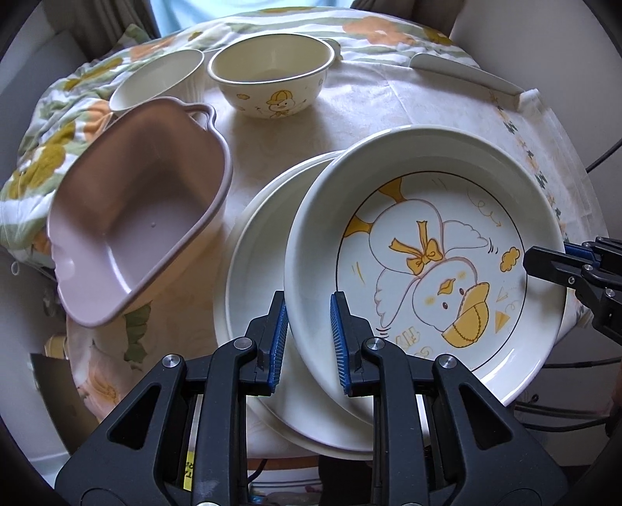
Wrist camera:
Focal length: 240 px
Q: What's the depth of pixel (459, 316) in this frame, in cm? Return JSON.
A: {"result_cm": 11.9}
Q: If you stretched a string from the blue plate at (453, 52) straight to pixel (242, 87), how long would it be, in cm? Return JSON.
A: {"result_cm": null}
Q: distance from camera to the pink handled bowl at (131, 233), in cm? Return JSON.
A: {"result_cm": 15.9}
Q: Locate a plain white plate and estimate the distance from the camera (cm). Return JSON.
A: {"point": [256, 280], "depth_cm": 12.0}
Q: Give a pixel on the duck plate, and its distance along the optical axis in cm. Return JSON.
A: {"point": [427, 249], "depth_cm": 13.3}
